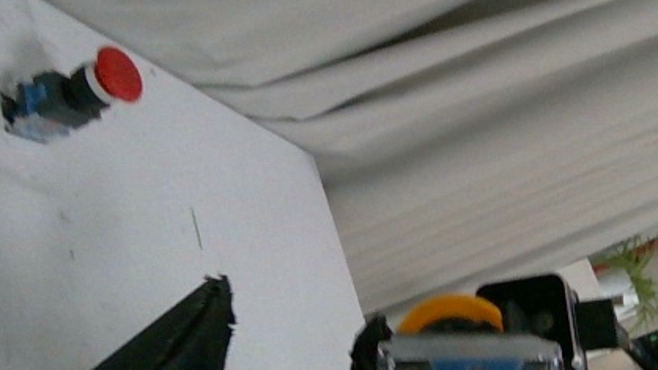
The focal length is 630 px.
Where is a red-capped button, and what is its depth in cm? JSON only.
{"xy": [118, 76], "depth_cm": 38.7}
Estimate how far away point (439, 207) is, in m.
1.05
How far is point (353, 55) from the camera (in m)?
0.67
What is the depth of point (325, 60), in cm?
65.7
